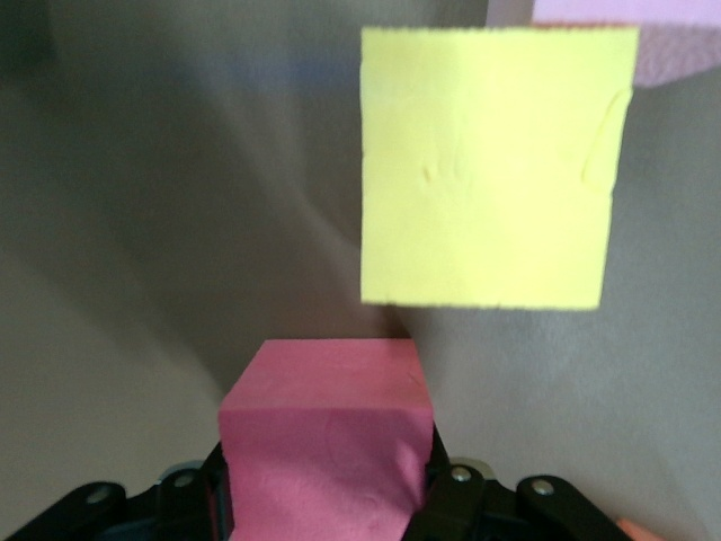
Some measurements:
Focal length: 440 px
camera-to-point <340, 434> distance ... 4.4 inches
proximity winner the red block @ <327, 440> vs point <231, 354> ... the red block @ <327, 440>
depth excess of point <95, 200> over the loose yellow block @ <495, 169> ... 2.6 inches
